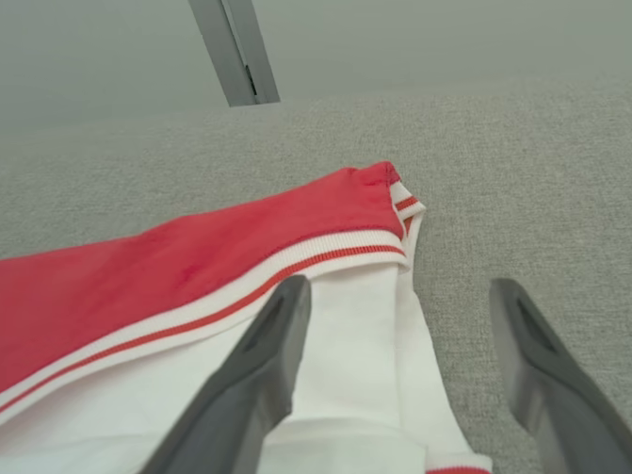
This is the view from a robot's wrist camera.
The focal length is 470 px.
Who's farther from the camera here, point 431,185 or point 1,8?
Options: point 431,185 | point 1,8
point 1,8
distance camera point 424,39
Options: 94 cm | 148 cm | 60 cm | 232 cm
60 cm
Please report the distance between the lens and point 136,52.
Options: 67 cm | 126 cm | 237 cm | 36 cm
67 cm
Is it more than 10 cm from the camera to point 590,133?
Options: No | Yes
Yes
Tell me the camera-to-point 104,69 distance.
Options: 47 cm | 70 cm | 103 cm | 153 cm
70 cm
